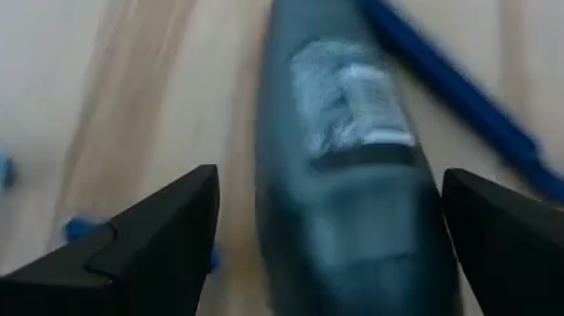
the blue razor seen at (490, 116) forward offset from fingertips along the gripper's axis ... 3.3 cm
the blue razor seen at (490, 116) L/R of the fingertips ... Right
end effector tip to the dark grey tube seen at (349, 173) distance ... 1.4 cm
